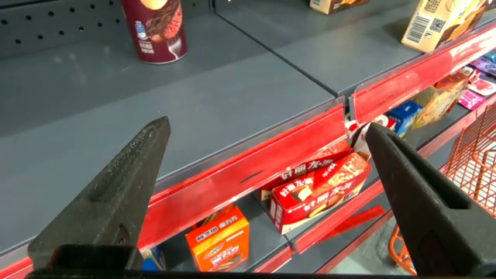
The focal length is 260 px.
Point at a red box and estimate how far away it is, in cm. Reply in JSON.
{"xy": [304, 198], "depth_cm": 53.1}
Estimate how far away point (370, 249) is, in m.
1.062
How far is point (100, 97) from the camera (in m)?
0.269
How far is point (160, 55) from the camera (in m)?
0.304
